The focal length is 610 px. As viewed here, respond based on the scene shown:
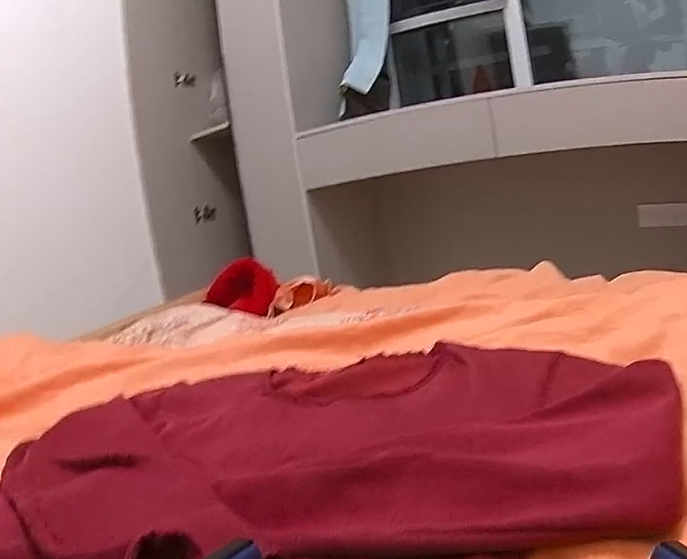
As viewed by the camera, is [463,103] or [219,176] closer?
[463,103]

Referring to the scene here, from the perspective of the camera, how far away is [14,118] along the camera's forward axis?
1816 millimetres

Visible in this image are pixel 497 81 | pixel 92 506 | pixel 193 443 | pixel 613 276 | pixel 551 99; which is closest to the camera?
pixel 92 506

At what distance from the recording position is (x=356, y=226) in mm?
2394

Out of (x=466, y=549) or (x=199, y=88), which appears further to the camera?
(x=199, y=88)

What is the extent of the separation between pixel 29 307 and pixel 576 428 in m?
1.961

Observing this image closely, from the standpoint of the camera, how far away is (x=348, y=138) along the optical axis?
2036 millimetres

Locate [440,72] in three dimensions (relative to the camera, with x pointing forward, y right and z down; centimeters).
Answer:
(259.4, 39.5, -94.7)

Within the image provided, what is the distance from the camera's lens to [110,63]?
2.137 meters

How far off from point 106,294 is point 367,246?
1.039 metres

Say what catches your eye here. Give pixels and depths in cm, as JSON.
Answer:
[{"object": "dark red shirt", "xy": [400, 453], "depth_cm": 28.8}]

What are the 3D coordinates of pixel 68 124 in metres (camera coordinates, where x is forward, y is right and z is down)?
(1.999, -1.009, -0.597)

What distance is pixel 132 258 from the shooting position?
7.260 ft

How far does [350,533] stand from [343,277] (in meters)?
2.068

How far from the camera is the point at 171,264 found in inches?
92.73

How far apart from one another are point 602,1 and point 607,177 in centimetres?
88.4

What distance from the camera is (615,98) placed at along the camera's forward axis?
155.9 centimetres

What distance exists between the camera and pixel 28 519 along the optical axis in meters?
0.297
